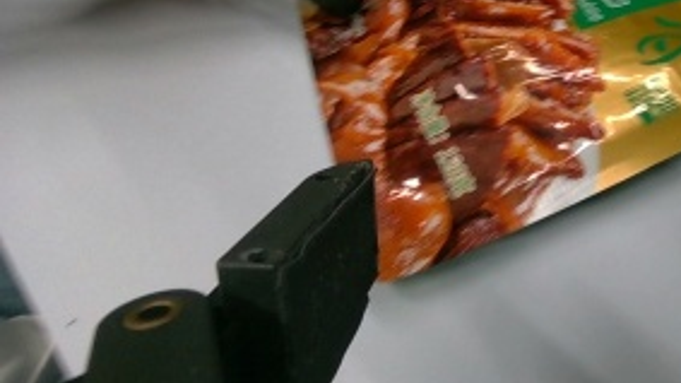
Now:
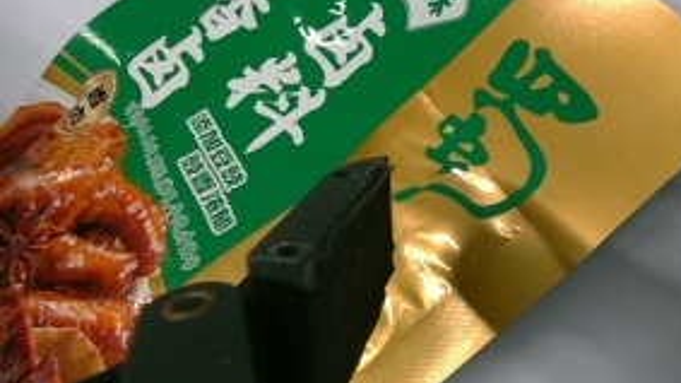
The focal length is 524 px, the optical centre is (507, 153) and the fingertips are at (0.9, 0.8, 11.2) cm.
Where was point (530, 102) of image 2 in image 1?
out of view
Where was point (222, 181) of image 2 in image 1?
out of view
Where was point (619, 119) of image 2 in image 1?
out of view
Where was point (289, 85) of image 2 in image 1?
out of view
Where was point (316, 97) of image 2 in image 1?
out of view
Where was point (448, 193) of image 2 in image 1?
out of view
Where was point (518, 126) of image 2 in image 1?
out of view
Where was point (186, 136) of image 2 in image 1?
out of view
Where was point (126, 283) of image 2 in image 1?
[546, 20]
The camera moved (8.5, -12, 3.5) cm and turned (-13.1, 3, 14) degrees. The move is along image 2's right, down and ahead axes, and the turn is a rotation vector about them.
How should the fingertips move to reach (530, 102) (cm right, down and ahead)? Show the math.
Same point in image 1: out of view, so can't triangulate
Depth by eye ≈ 13.1 cm
Right of the camera = (x − centre x) × depth / focal length = (530 − 507) × 13.1 / 524 = 0.6 cm
Down from the camera = (y − centre y) × depth / focal length = (102 − 153) × 13.1 / 524 = -1.3 cm
Offset = (right, down, depth) − fingertips = (0.6, -1.3, 13.1) − (0.9, 0.8, 11.2) = (-0.3, -2.1, 1.9) cm
Is that point where the fingertips would close? no
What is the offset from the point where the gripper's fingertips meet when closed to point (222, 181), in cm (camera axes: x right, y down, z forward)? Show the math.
Same point in image 1: out of view, so can't triangulate
Depth by eye ≈ 14.1 cm
Right of the camera = (x − centre x) × depth / focal length = (222 − 507) × 14.1 / 524 = -7.7 cm
Down from the camera = (y − centre y) × depth / focal length = (181 − 153) × 14.1 / 524 = 0.8 cm
Offset = (right, down, depth) − fingertips = (-7.7, 0.8, 14.1) − (0.9, 0.8, 11.2) = (-8.6, 0.0, 2.9) cm
Is that point where the fingertips would close? no
